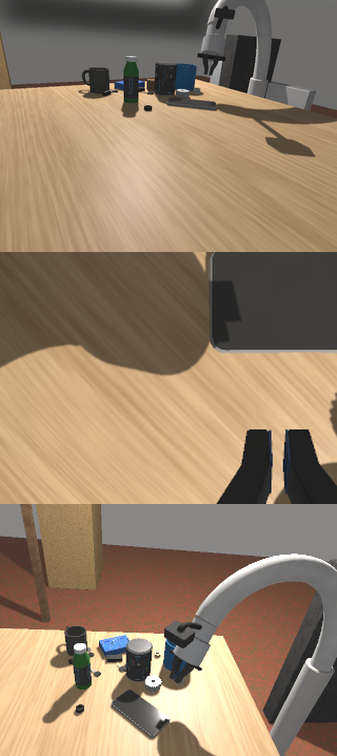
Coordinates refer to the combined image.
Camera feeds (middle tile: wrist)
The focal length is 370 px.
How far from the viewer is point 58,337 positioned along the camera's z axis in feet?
0.859

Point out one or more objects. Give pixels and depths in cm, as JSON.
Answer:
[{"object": "phone", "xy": [313, 300], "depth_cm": 22.2}]

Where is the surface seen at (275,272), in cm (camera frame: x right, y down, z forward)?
(6.8, -7.0, 22.5)

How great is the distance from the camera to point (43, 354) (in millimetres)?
265

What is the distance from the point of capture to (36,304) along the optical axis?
0.864 ft

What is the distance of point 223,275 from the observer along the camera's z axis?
23.1cm

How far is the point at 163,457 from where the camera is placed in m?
0.255

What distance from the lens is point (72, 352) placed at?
0.261 m

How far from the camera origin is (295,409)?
237mm

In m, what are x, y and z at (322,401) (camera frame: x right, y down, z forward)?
(0.104, 0.016, 0.233)

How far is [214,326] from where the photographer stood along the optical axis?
0.234 meters
